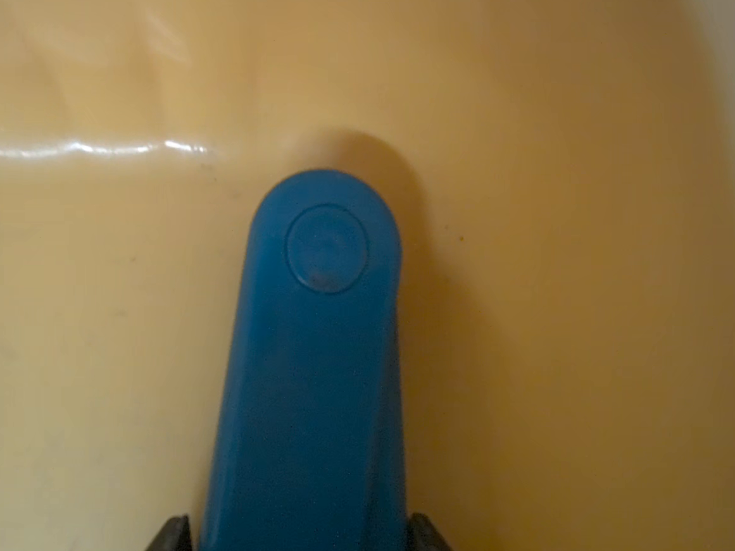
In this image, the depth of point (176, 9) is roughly 0.07m.
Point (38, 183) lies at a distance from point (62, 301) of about 0.03m.
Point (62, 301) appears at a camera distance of 0.09m.
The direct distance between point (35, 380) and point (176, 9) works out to 0.08m.
